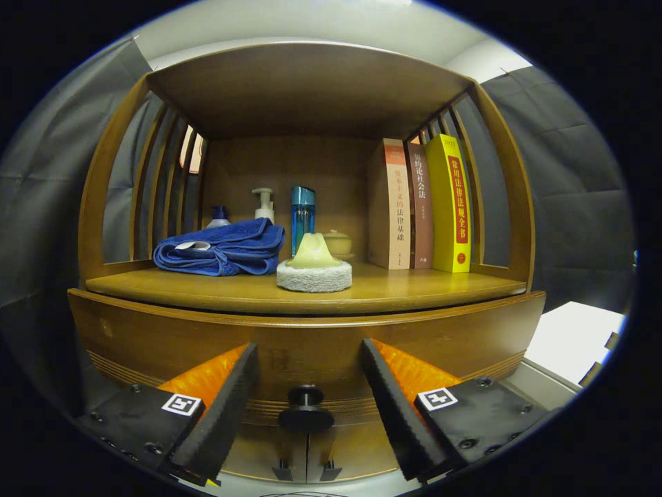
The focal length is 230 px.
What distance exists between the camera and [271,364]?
5.57 inches

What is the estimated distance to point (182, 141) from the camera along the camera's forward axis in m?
0.355

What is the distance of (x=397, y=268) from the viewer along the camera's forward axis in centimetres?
38.4

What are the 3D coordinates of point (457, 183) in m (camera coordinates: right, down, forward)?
(0.220, -0.128, 0.329)

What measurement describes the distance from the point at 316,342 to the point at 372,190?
435 millimetres

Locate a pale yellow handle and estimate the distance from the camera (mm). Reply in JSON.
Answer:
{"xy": [314, 260], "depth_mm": 216}

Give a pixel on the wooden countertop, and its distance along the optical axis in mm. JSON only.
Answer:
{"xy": [409, 290], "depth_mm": 213}

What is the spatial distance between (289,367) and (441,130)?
0.532 m

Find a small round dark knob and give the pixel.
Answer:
(306,411)

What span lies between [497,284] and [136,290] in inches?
15.70

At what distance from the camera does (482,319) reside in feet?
0.554

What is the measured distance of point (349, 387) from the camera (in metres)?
0.147

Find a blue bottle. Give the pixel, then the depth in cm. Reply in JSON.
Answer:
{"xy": [302, 214], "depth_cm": 48.0}

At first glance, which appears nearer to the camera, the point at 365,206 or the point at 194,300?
the point at 194,300

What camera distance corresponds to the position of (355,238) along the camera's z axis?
0.555m

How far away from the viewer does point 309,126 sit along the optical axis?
488 mm

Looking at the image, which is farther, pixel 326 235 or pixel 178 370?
pixel 326 235

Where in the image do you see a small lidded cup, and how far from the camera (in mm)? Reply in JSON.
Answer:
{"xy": [338, 243], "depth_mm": 461}

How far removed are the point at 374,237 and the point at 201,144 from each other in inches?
20.24

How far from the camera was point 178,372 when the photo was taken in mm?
131

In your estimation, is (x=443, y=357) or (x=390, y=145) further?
(x=390, y=145)

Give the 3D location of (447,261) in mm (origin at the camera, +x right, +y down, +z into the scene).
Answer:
(198, 24, 348)

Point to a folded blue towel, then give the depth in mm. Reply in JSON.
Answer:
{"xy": [221, 248], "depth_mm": 277}
